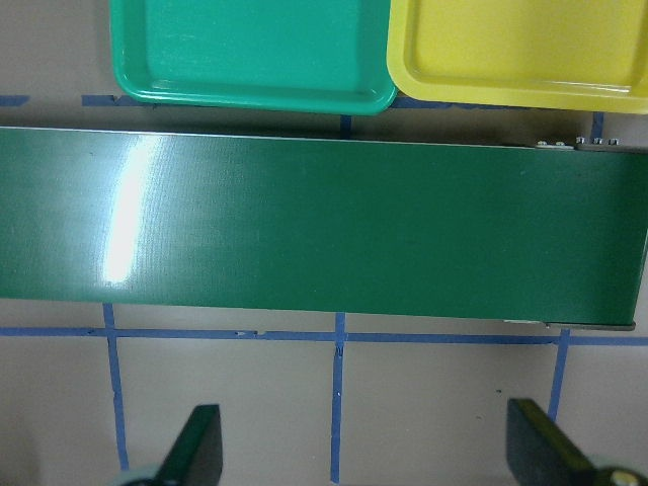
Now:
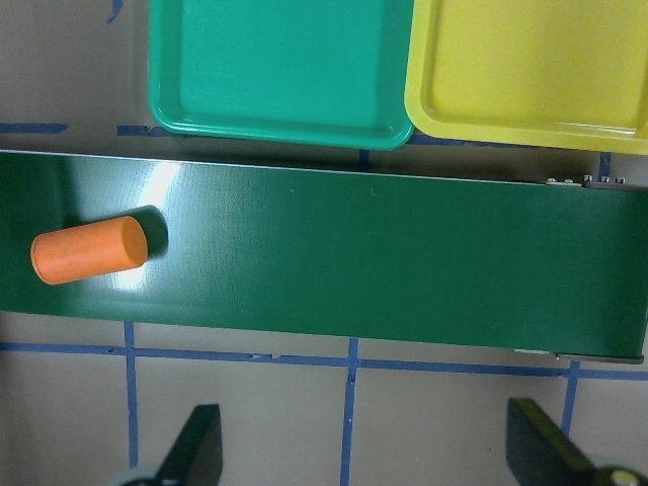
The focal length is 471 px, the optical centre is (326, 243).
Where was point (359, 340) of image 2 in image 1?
[347, 314]
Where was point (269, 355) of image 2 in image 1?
[255, 332]
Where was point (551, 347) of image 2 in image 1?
[542, 317]
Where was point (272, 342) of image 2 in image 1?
[257, 319]
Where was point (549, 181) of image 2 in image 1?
[539, 144]
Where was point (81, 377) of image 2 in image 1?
[61, 360]
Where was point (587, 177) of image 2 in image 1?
[579, 139]
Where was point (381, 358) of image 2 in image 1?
[369, 332]
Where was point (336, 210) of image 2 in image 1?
[317, 180]
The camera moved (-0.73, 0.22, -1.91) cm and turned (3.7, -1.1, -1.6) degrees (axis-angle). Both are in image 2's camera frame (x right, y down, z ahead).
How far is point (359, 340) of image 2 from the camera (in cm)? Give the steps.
Same point in image 1: (347, 314)
Lens distortion: small
Without the rotation = (347, 314) rotated by (-3.7, 1.1, 1.6) degrees = (354, 346)
Parallax in y = 346 - 340 = 6 px, too small to triangulate
Depth by eye ~ 50.5 cm
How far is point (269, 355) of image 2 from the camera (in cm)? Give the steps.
Same point in image 1: (255, 332)
Lens distortion: small
Without the rotation = (255, 332) rotated by (-3.7, 1.1, 1.6) degrees = (260, 362)
Parallax in x = 260 - 269 = -9 px, too small to triangulate
Depth by eye ~ 51.3 cm
